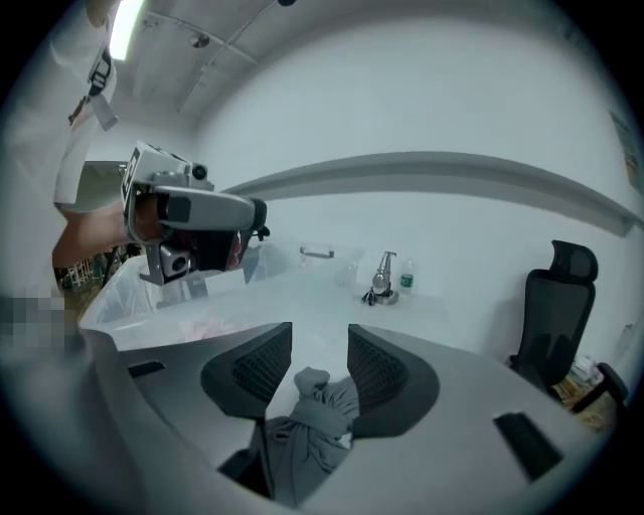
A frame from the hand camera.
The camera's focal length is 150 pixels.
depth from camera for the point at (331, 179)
From where the picture was taken, the point at (331, 179) is about 921 millimeters away.
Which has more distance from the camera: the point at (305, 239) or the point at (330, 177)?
Of the point at (330, 177) and the point at (305, 239), the camera is farther from the point at (305, 239).
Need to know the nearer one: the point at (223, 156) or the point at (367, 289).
Between the point at (223, 156) and the point at (367, 289), the one that comes first in depth is the point at (367, 289).
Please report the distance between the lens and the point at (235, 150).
The point at (235, 150) appears at a camera distance of 1200 millimeters.
